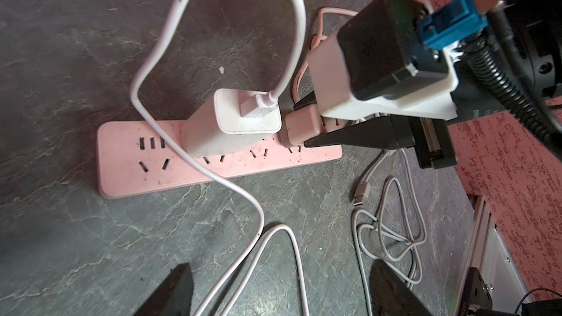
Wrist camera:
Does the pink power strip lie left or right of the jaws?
left
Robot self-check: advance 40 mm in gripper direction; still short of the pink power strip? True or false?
true
